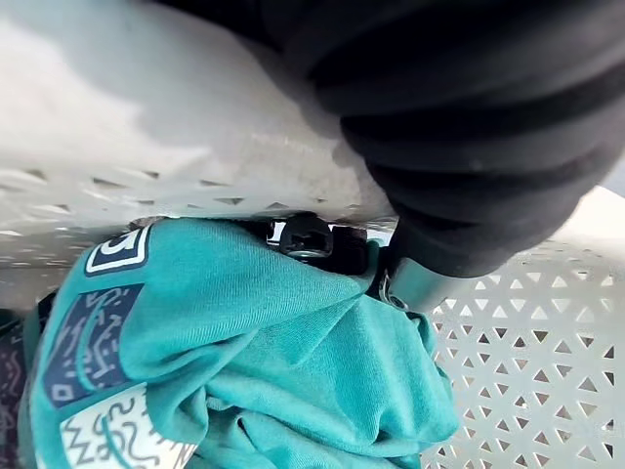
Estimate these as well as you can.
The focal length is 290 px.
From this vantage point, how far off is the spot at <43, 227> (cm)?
Approx. 10.2 centimetres
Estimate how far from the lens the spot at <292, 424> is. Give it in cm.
Approx. 11.1 centimetres
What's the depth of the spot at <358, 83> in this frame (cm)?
Approx. 4.9 centimetres
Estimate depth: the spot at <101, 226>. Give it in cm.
Approx. 10.0 centimetres
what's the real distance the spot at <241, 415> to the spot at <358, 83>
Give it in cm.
Approx. 11.0 centimetres
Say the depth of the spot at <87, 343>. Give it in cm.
Approx. 8.9 centimetres
